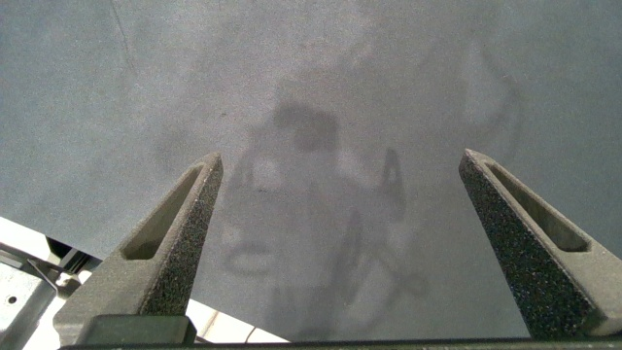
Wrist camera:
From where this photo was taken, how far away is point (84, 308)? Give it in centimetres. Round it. 6 centimetres
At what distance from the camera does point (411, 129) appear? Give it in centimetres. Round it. 22 centimetres
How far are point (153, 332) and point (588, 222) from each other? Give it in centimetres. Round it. 30 centimetres
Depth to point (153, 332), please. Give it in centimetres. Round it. 6 centimetres
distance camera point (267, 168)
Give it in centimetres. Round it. 22 centimetres
